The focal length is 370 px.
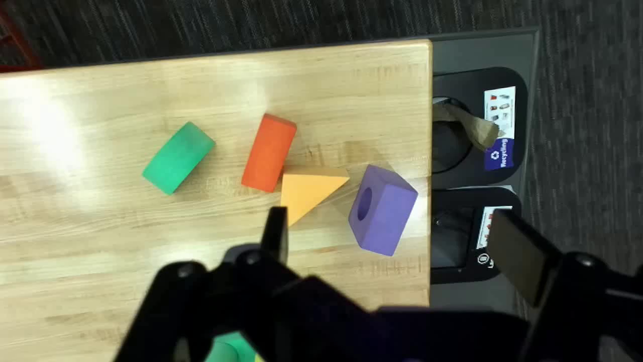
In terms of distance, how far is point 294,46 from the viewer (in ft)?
4.434

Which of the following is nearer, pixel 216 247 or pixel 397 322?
pixel 397 322

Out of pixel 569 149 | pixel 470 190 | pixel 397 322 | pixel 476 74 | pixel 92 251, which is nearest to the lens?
pixel 397 322

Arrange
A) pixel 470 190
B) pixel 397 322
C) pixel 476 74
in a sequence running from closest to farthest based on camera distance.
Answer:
pixel 397 322, pixel 476 74, pixel 470 190

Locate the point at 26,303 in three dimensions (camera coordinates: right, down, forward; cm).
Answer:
(-36.3, 15.1, 45.4)

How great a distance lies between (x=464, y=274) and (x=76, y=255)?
96.2cm

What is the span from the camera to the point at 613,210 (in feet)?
5.456

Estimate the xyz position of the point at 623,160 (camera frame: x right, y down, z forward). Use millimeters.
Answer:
(1299, -91, 1589)

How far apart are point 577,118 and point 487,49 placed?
498 millimetres

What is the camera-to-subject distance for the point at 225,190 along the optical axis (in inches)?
17.04

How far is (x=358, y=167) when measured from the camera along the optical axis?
44.1cm

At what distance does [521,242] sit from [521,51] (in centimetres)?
155.0

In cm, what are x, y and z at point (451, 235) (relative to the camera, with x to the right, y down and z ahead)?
(38.5, 16.0, 109.4)

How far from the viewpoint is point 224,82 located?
15.73 inches

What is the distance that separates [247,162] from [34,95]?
233 millimetres

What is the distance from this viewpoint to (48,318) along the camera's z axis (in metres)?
0.463

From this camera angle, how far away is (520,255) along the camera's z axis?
0.452 feet

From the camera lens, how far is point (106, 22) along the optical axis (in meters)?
1.279

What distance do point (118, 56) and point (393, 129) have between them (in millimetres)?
1264

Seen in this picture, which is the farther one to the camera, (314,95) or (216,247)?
(216,247)

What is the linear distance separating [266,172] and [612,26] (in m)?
1.666

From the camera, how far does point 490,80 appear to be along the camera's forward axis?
89.8 centimetres

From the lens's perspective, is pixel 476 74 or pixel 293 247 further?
pixel 476 74
